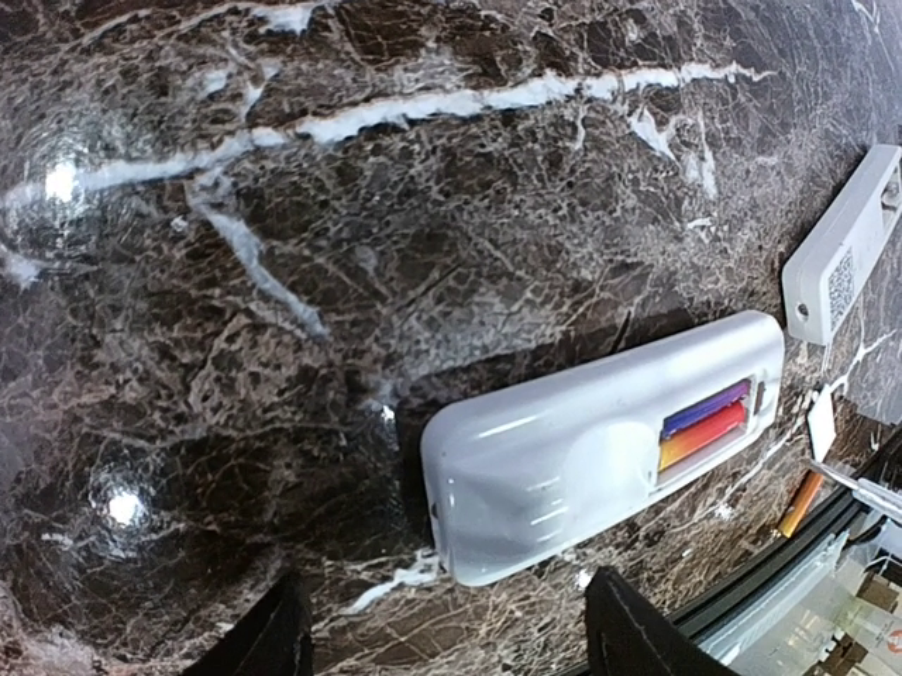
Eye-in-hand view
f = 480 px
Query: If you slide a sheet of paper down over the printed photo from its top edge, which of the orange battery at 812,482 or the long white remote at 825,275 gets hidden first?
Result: The long white remote.
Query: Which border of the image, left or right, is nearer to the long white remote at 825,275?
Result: Right.
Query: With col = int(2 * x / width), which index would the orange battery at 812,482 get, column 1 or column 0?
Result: Column 1.
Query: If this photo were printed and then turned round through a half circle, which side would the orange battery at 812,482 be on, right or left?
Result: Left.
